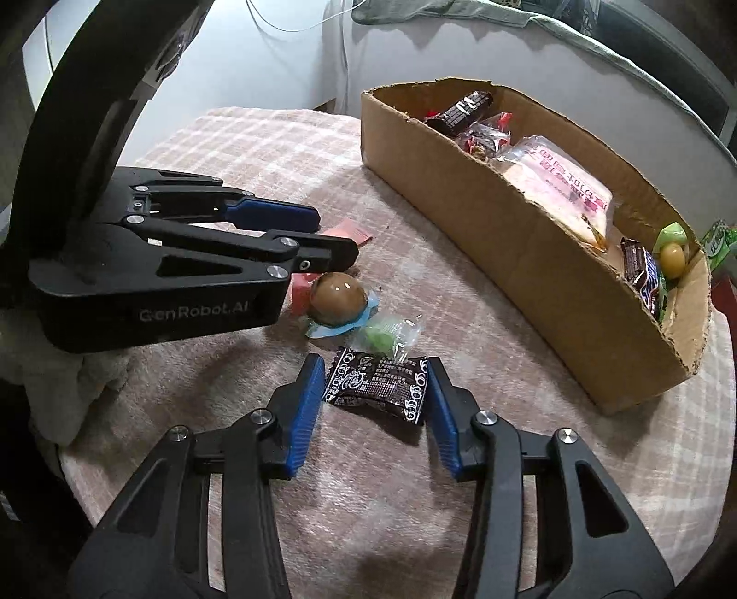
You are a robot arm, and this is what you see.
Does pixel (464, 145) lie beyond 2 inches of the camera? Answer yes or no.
yes

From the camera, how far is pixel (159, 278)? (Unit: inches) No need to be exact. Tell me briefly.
It's about 2 inches away.

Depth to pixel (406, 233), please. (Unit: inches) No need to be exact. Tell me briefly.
Looks like 7 inches.

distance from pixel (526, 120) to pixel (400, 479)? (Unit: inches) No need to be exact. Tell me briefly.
~12 inches

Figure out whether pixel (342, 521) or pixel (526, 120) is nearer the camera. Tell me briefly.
Pixel (342, 521) sits closer.

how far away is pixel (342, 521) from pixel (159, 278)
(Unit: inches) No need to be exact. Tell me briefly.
Roughly 4 inches.

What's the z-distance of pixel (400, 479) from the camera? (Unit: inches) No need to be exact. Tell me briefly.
Its depth is about 4 inches.

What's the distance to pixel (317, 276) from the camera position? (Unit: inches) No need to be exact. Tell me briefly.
About 6 inches.

